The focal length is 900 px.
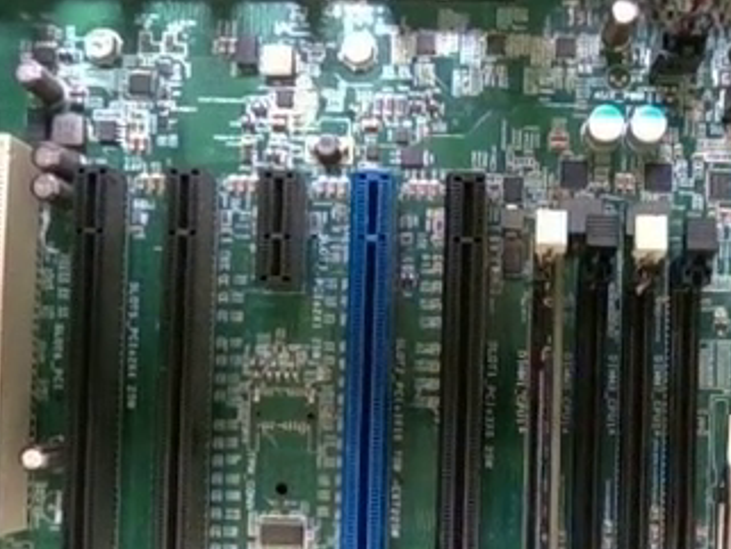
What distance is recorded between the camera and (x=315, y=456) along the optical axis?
20.0cm

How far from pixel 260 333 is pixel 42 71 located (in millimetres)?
73

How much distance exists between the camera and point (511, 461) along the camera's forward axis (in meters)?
0.19

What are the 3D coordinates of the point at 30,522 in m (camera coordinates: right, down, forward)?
(-0.075, 0.056, 0.205)

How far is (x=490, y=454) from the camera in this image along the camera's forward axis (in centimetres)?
19.4

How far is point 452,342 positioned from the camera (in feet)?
0.64

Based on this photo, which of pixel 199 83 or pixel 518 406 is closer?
pixel 518 406

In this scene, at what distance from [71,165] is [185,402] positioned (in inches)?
2.29

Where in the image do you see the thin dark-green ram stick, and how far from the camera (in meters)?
[543, 493], 0.190 meters

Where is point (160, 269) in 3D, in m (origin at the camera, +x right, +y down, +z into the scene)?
(-0.046, 0.000, 0.211)

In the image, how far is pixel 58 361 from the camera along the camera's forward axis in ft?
0.69

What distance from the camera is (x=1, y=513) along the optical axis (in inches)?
7.66

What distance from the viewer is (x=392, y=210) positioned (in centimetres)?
20.1

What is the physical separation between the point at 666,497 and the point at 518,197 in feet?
0.24

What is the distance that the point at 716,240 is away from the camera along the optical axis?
0.582 ft

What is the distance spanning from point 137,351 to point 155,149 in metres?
0.05

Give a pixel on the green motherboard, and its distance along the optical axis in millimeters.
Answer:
(272, 402), 203 millimeters

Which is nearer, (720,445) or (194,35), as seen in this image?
(720,445)

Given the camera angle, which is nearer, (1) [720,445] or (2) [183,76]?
(1) [720,445]
